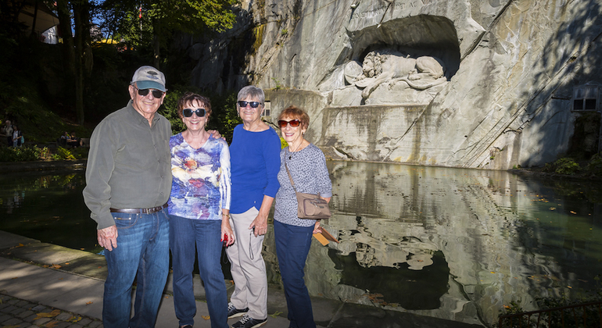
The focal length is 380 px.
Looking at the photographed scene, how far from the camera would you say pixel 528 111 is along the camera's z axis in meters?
19.1

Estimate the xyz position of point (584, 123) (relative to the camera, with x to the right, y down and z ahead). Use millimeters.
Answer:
(13182, -1873, 17609)

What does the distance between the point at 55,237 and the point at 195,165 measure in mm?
4838

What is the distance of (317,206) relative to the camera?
9.75 feet

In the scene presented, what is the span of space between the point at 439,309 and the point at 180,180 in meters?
2.90

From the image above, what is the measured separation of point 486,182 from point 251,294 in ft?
43.6

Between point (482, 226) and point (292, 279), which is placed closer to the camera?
point (292, 279)

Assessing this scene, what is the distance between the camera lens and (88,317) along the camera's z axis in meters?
3.23

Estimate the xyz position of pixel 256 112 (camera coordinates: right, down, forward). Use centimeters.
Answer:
(-39, -45, 332)

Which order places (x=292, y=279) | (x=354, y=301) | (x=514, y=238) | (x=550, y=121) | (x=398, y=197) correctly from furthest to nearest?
(x=550, y=121)
(x=398, y=197)
(x=514, y=238)
(x=354, y=301)
(x=292, y=279)

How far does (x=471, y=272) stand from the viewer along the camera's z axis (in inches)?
195

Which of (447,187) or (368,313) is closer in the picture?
(368,313)

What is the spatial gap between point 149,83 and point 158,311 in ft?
6.47

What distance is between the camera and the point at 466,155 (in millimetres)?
20938

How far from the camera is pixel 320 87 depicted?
27500 millimetres

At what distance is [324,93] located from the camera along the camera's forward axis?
26.7 meters

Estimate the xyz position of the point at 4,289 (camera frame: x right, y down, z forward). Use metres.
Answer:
(-2.90, 1.23, 3.70)

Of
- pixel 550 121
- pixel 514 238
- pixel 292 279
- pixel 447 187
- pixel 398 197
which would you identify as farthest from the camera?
pixel 550 121

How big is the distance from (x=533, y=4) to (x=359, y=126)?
1105 centimetres

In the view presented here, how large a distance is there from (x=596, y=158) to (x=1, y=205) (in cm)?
1966

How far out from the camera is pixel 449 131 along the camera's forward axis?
2128 cm

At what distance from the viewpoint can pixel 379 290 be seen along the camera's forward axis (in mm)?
4398
